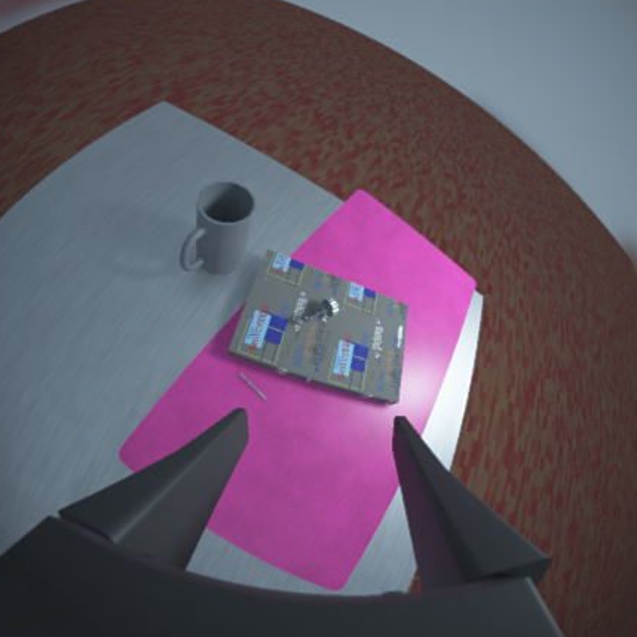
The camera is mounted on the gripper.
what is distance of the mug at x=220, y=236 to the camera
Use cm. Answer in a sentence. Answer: Along the camera's viewing axis, the mug at x=220, y=236 is 31.9 centimeters out.
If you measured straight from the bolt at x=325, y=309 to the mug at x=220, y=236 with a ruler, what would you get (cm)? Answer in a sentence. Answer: distance from the bolt at x=325, y=309 to the mug at x=220, y=236 is roughly 15.0 centimeters
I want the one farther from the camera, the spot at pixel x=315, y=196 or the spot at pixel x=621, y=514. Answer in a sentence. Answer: Between the spot at pixel x=621, y=514 and the spot at pixel x=315, y=196, the one that lies farther from the camera is the spot at pixel x=621, y=514.
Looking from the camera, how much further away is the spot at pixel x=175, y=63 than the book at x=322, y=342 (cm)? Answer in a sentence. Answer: The depth of the spot at pixel x=175, y=63 minus the depth of the book at x=322, y=342 comes out to 111.3 centimeters.
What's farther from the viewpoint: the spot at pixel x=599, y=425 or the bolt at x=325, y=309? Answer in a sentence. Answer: When the spot at pixel x=599, y=425 and the bolt at x=325, y=309 are compared by camera distance, the farther is the spot at pixel x=599, y=425.
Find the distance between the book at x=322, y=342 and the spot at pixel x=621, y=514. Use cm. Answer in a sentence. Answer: The direct distance between the book at x=322, y=342 and the spot at pixel x=621, y=514 works out to 273.9 centimeters.
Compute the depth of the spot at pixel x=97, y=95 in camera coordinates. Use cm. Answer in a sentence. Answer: Looking through the camera, the spot at pixel x=97, y=95 is about 117.7 centimeters away.
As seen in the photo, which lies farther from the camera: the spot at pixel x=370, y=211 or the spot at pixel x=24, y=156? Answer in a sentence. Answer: When the spot at pixel x=370, y=211 and the spot at pixel x=24, y=156 are compared by camera distance, the farther is the spot at pixel x=24, y=156.
